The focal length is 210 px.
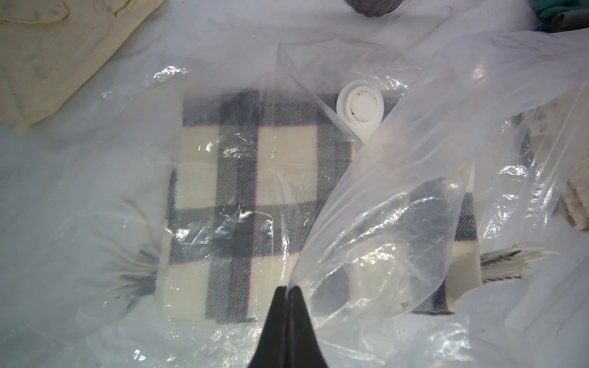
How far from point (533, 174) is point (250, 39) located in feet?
1.393

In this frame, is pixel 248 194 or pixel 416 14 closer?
pixel 248 194

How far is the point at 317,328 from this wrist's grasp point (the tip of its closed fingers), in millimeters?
181

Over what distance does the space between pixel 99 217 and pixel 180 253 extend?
9.7 cm

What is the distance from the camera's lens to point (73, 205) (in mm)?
229

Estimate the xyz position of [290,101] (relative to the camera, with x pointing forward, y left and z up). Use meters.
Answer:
(0.273, 0.002, 0.099)

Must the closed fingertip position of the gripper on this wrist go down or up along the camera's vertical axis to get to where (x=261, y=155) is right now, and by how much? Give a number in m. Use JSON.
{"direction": "up", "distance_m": 0.080}

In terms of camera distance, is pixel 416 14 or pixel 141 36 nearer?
pixel 141 36

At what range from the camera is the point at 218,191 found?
24.8 cm

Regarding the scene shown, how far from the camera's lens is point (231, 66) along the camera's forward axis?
27.0cm

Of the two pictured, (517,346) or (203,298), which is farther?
(517,346)

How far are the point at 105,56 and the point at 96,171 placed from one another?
5.10 inches

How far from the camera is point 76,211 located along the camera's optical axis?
22.9cm

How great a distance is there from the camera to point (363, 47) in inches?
11.82

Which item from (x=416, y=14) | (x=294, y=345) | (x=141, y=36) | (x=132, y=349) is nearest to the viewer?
(x=294, y=345)

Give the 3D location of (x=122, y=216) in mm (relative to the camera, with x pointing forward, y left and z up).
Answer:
(234, 193, -39)

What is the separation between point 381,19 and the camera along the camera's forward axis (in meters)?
0.309

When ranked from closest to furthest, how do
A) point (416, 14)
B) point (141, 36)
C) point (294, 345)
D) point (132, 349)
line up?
1. point (294, 345)
2. point (132, 349)
3. point (141, 36)
4. point (416, 14)

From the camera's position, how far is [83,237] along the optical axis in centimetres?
22.7

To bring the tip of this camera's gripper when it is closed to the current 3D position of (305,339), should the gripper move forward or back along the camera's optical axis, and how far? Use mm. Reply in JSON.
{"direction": "back", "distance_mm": 30}

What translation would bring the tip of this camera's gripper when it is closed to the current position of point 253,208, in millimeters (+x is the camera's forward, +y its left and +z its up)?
(152, 46, 20)

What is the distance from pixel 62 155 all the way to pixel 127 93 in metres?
0.096

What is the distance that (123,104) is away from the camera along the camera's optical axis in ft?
0.814

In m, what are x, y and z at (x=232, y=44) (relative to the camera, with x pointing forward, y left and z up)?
(0.274, 0.079, 0.171)

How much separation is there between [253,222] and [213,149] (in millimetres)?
98

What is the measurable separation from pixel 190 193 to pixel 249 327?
0.161 meters

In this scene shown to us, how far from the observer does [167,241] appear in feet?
0.776
